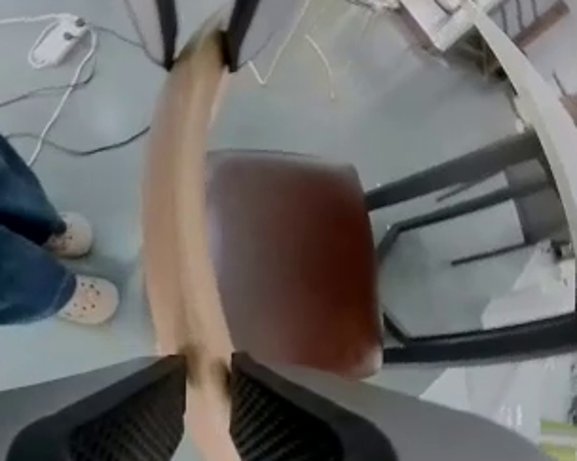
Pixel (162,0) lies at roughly 111 millimetres from the camera.
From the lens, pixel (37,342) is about 551 millimetres away.
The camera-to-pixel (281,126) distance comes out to 1067 millimetres.
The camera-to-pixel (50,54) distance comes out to 626 millimetres.
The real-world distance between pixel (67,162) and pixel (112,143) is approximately 152 millimetres.
